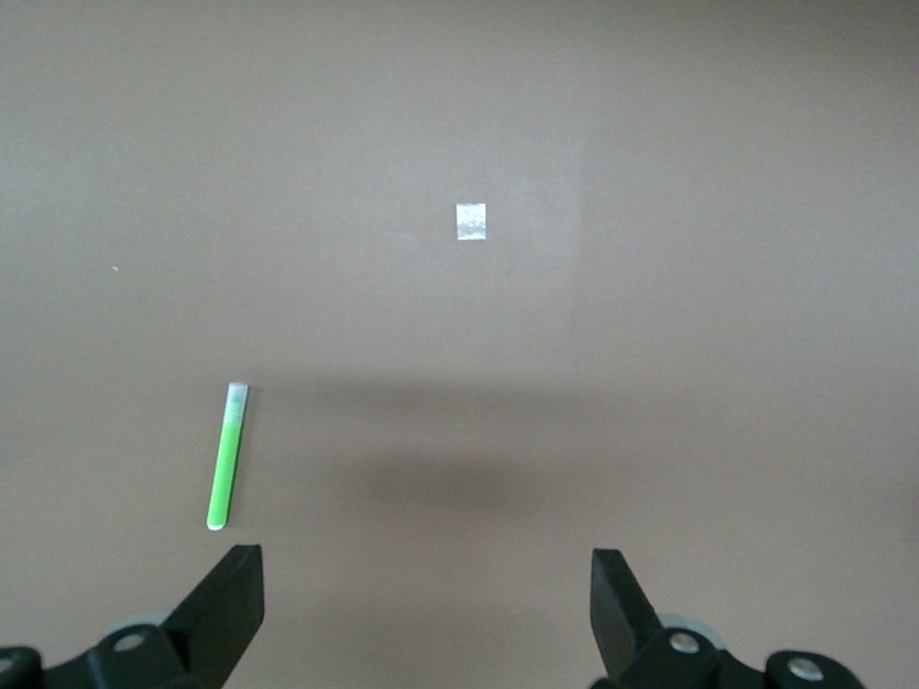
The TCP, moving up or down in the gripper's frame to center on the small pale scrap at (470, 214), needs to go 14.9 centimetres up.
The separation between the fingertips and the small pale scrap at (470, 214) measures 35.0 centimetres.
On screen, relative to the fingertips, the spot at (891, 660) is lower.
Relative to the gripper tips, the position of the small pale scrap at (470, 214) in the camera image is higher.
